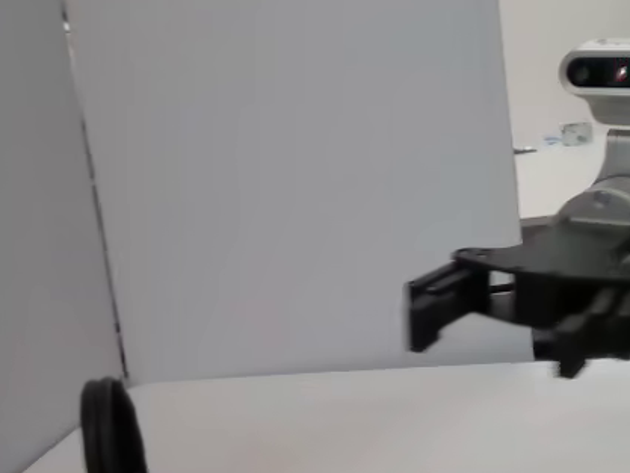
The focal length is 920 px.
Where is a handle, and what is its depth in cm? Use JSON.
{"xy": [114, 451], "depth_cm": 41.3}
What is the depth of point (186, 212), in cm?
89.2
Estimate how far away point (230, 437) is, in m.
0.765
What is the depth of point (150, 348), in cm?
91.9
